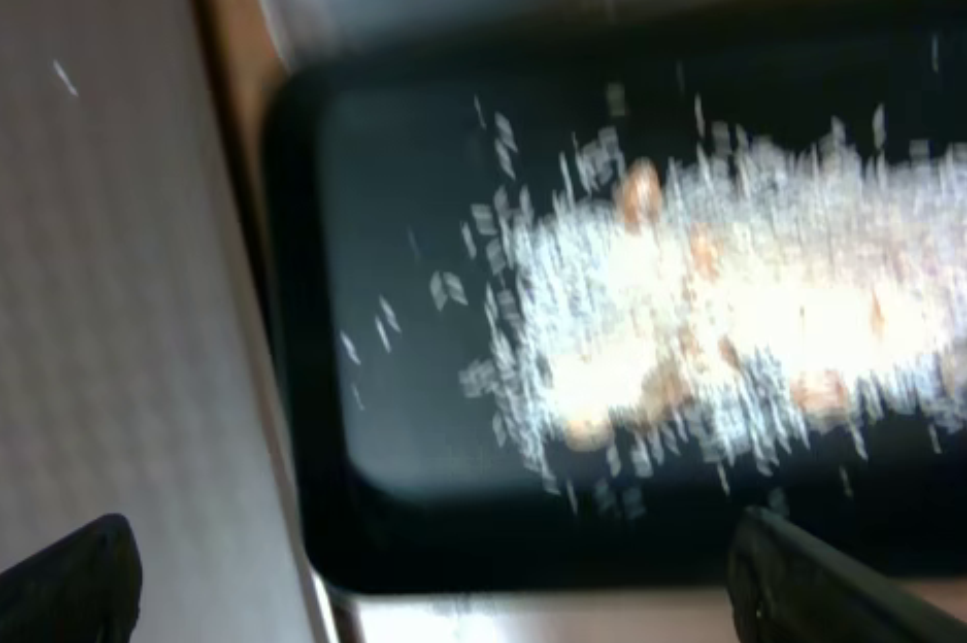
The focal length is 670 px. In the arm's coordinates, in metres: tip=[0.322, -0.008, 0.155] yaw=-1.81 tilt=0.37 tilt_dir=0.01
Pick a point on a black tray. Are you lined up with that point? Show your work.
Black tray: pixel (434, 516)
Spot straight below the gripper: (462, 390)
Error right in the picture ≈ -0.011 m
Error up in the picture ≈ -0.050 m
Picture right, in the arm's axes = (cos(yaw), sin(yaw)) = (cos(-1.81), sin(-1.81)) = (-0.237, -0.972)
Picture up, in the arm's axes = (-sin(yaw), cos(yaw)) = (0.972, -0.237)
Move = error right × picture right + error up × picture up = -0.011 × (-0.237, -0.972) + (-0.050) × (0.972, -0.237) = (-0.046, 0.023) m
Target = tip + move = (0.322, -0.008) + (-0.046, 0.023) = (0.276, 0.015) m
Distance to move = √((-0.046)² + 0.023²) = 0.051 m
Lined up (within 0.02 m)? 0.051 ≥ 0.02, so no
